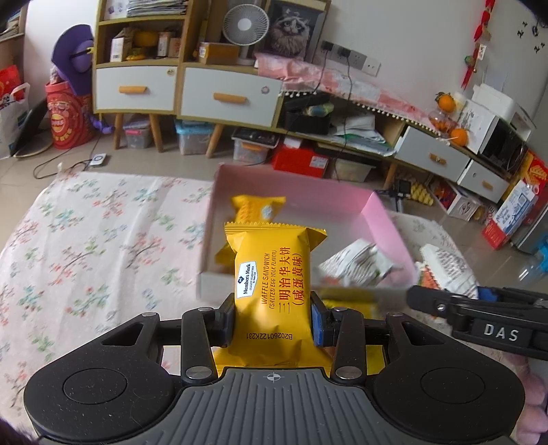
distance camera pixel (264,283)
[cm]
about 13.0cm

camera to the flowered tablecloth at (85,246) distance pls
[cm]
about 24.6cm

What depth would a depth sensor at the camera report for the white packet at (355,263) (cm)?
about 26.4cm

